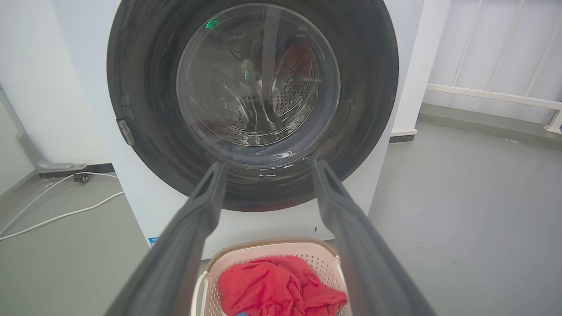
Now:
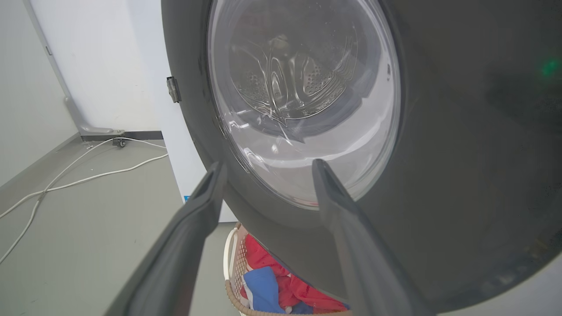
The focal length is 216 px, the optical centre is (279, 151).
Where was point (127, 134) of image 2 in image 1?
[89, 168]
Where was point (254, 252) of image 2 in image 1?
[229, 293]
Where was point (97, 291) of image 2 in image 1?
out of view
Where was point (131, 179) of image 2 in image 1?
[93, 218]
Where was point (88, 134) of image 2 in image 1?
[46, 171]
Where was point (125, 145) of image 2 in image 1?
[88, 180]
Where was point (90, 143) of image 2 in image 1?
[50, 180]
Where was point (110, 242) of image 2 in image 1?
[70, 295]
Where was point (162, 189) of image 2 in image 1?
[129, 228]
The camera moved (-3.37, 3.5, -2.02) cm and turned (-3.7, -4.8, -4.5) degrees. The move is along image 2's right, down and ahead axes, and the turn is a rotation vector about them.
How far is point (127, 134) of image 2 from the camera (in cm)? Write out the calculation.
Match in image 1: (89, 168)
Lens distortion: too large to triangulate
Depth by eye ≈ 111.0 cm
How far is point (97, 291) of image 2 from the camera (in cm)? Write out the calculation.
Match in image 1: out of view, so can't triangulate
Depth by eye ≈ 51.7 cm
